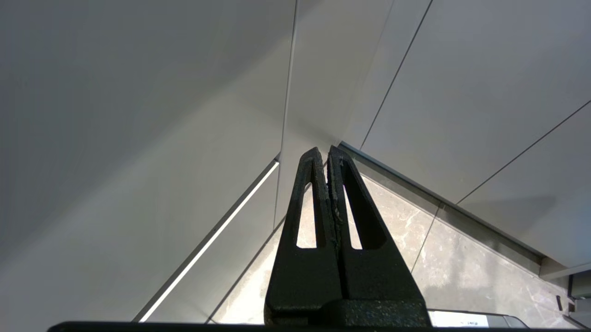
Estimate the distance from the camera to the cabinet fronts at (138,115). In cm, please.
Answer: roughly 16.8 cm
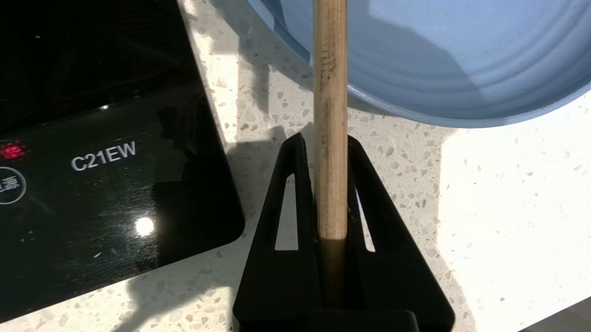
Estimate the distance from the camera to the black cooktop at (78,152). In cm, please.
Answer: roughly 11.5 cm
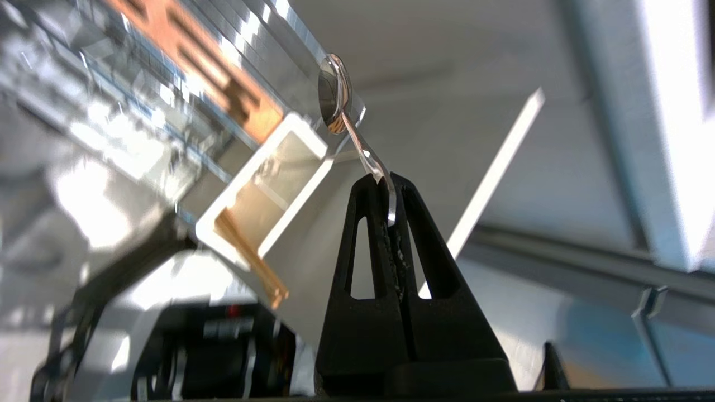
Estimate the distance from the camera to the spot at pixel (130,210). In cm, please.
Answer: roughly 83.5 cm
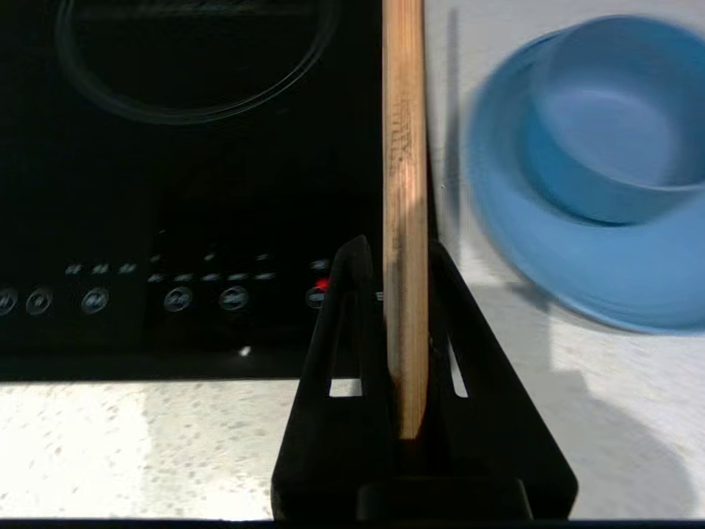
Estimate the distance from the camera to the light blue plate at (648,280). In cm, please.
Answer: roughly 24.5 cm
